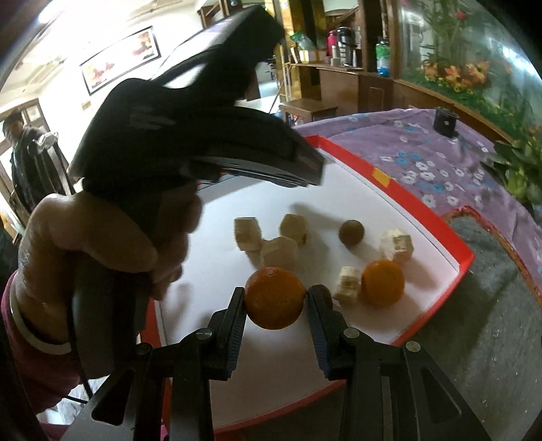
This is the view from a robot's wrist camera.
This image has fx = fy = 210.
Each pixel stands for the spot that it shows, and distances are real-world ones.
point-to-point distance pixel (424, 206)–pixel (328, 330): 16.6 cm
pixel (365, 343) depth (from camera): 6.8 cm
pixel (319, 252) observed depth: 17.4 cm
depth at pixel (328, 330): 7.9 cm
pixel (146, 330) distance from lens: 12.6 cm
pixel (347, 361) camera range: 6.4 cm
